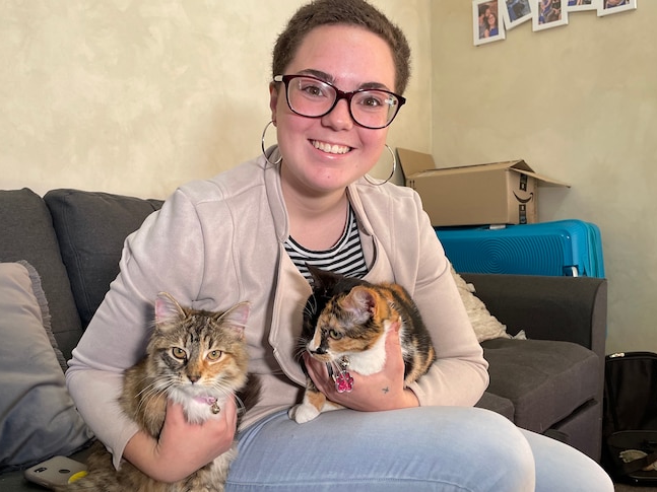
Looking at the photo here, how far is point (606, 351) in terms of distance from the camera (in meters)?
3.29

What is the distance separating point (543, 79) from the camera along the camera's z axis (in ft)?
11.2

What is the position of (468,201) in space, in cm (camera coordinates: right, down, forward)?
(74, -24, 309)

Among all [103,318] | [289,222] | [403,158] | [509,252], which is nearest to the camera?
[103,318]

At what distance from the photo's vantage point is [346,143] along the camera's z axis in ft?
3.70

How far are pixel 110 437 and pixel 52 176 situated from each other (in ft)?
3.86

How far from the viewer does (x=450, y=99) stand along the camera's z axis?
378cm

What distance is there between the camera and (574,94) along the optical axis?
10.9ft

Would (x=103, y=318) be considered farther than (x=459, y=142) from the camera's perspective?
No

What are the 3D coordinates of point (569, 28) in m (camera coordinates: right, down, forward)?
(1.34, -1.22, 3.31)

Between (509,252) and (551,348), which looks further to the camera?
(509,252)

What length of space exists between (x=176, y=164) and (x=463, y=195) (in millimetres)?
1569

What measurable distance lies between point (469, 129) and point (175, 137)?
2115mm

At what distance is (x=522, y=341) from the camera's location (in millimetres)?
2415

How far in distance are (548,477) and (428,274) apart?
18.4 inches

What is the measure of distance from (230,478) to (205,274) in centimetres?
37

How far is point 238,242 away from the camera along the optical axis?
109cm

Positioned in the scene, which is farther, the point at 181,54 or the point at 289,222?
the point at 181,54

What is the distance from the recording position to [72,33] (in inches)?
73.5

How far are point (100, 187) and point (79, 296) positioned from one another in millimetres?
535

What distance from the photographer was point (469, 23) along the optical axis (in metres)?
3.66

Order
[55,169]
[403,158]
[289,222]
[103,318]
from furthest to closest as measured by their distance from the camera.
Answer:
[403,158] → [55,169] → [289,222] → [103,318]

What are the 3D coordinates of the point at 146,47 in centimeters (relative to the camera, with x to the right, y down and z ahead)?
(-69, -75, 212)
